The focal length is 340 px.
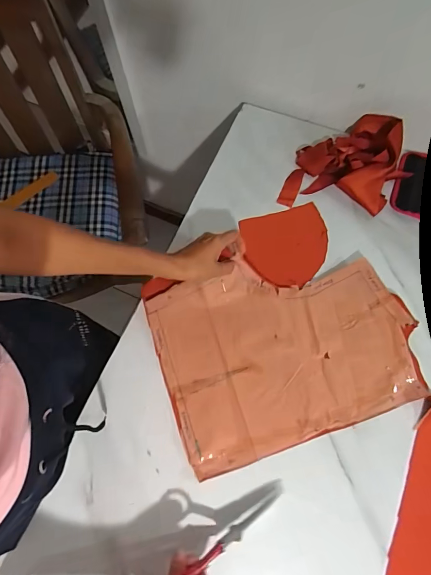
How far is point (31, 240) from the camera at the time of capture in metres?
0.375

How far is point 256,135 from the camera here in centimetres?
64.2

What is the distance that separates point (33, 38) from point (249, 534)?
1149mm

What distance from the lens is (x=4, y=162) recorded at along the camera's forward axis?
992mm

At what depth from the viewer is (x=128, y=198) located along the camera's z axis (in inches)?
45.39

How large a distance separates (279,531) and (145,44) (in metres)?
1.031

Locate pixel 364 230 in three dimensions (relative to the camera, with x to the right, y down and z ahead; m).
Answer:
(0.267, -0.101, 0.614)

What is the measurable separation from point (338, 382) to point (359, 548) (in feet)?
0.701

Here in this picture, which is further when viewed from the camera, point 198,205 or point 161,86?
point 161,86

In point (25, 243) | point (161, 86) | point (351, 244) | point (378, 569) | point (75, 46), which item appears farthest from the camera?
point (75, 46)

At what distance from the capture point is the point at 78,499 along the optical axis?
49.0 cm

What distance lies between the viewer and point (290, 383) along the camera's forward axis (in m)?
0.531

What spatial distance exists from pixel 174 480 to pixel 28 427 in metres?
0.242

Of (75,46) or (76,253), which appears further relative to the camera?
(75,46)

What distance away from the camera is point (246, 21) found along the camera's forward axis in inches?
27.92

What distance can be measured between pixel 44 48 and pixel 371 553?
121.8cm

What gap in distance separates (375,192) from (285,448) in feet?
1.489

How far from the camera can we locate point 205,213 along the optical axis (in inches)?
25.47

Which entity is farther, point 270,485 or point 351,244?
point 351,244

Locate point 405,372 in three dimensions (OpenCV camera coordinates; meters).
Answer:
(0.291, 0.130, 0.525)

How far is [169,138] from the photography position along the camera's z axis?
1102 mm

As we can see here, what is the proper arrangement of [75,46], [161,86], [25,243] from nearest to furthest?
[25,243], [161,86], [75,46]

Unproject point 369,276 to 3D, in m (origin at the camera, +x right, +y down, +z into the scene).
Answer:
(0.257, -0.018, 0.573)
